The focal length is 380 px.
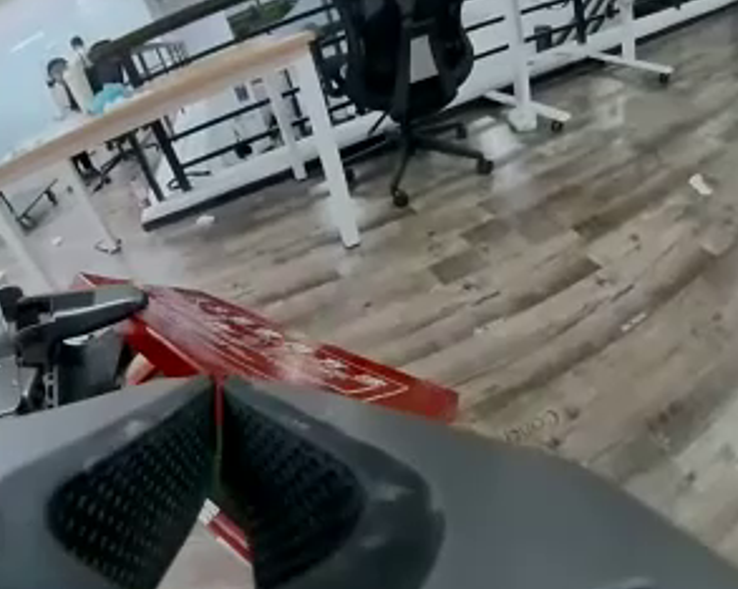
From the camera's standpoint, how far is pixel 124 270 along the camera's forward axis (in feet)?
5.119

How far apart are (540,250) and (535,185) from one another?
37.7 centimetres

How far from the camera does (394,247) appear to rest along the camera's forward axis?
4.508 feet

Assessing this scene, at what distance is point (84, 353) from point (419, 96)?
1.315 m

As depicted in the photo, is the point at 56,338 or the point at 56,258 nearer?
the point at 56,338

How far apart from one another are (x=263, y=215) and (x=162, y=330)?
152.8cm

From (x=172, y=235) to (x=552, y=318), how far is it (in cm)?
163.6

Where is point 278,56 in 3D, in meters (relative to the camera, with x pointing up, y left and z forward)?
(0.659, 0.216, 0.912)

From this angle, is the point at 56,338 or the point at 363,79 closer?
the point at 56,338

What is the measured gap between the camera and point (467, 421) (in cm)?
90.8

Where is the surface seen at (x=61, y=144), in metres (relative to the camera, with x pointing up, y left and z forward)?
(0.401, 0.857, 0.782)

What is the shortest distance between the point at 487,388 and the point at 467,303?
10.74 inches

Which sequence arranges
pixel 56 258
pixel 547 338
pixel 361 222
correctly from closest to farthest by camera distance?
pixel 547 338, pixel 361 222, pixel 56 258

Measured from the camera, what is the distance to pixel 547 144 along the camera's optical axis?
166.2 cm

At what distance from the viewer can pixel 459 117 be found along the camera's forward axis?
2.061 meters

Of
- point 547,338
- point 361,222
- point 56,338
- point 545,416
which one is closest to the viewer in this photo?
point 56,338

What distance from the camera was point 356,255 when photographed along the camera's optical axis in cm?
138.1

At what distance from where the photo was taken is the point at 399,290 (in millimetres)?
1231

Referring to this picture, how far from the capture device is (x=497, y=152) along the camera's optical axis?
1.701 metres

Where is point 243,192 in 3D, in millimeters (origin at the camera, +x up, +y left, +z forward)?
(529, 648, 1896)

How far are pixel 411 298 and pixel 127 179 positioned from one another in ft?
8.701

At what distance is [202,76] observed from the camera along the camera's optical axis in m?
0.858

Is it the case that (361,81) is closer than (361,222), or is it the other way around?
(361,81)
